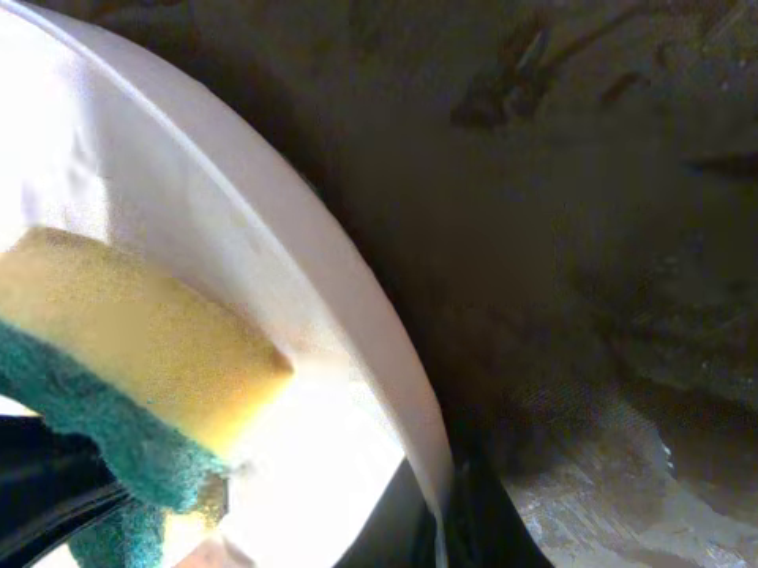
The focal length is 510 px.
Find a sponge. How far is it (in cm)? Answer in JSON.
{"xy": [120, 363], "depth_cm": 11.4}
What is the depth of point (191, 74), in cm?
9.8
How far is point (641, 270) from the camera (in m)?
0.065
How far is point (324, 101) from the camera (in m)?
0.081
